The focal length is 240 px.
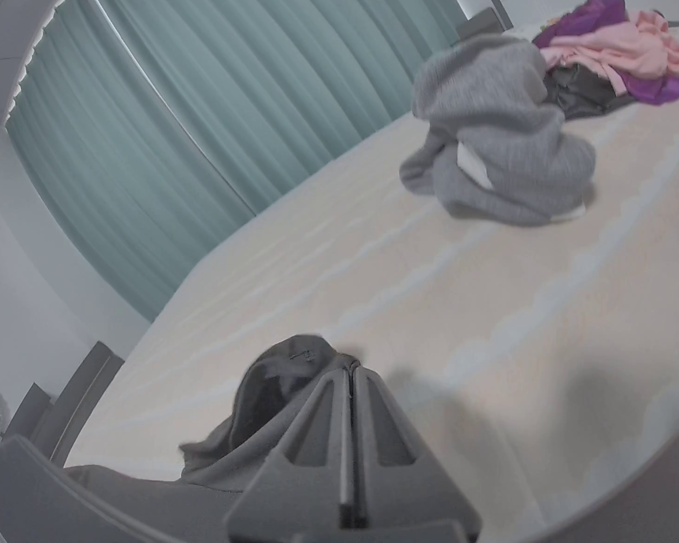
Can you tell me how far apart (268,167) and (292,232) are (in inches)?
40.51

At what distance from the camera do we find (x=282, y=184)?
4.429 ft

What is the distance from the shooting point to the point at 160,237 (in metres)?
1.588

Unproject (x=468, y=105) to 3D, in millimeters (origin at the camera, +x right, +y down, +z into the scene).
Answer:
(96, -121, 140)

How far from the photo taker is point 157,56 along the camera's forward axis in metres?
0.864

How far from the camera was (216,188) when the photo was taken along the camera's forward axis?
54.04 inches

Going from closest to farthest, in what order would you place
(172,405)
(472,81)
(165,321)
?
(472,81) → (172,405) → (165,321)

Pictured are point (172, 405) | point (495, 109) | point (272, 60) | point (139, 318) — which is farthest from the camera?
point (139, 318)

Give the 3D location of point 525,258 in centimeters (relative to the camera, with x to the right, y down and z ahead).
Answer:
(11.2, -0.5, 12.2)

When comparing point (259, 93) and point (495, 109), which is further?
point (259, 93)

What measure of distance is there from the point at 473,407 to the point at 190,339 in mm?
439

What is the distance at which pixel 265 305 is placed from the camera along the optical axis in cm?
29.5

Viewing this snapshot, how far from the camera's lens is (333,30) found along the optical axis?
897mm

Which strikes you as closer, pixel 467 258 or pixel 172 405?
pixel 467 258

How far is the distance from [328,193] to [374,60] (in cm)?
105.7

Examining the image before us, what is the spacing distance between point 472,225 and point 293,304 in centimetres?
18.8

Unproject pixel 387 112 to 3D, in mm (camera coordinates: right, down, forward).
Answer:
(268, -874, 1153)

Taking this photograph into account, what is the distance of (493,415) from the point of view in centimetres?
8.4

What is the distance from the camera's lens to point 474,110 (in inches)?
5.34

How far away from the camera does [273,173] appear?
51.80 inches

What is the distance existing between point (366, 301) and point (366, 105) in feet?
4.341

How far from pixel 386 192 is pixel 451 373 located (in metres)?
0.274
